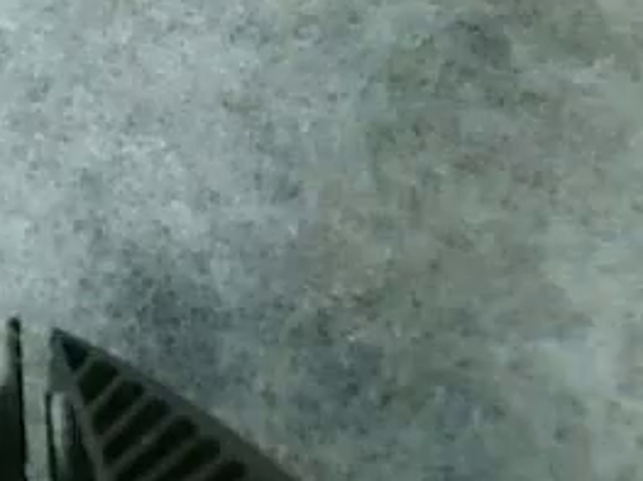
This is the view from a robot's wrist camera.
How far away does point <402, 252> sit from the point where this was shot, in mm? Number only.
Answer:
154
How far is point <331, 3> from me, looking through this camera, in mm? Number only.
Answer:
158
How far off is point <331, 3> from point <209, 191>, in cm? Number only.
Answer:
3.2
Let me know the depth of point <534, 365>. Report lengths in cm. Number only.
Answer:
15.5
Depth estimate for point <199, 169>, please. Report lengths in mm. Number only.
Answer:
150
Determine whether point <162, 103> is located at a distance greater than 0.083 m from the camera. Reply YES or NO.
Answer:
YES.
